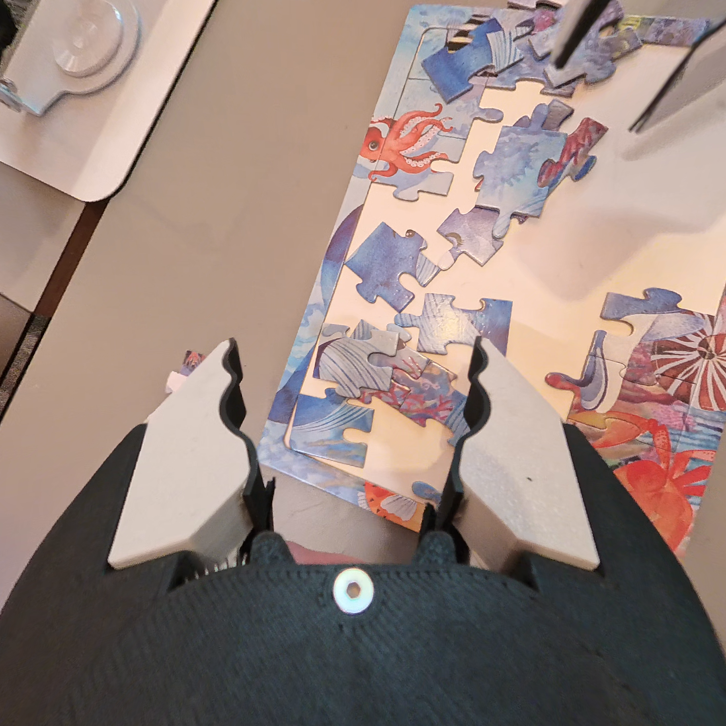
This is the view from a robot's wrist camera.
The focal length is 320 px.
Q: Does the gap between the lens and the point at (215, 161) exceed 500 millimetres?
A: no
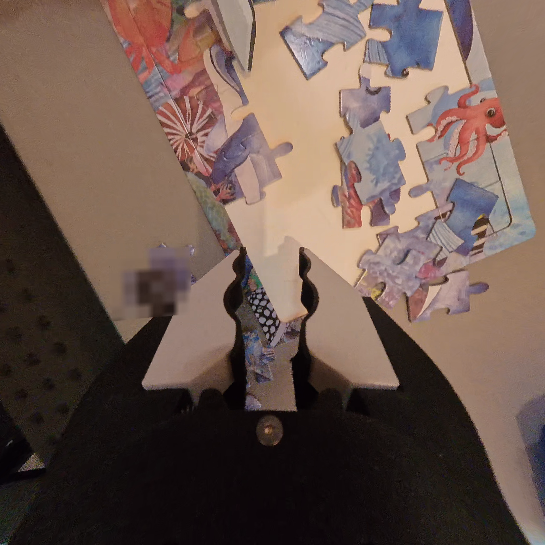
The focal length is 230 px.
Q: Does the gap between the lens and the point at (316, 357) exceed 37 millimetres?
A: yes
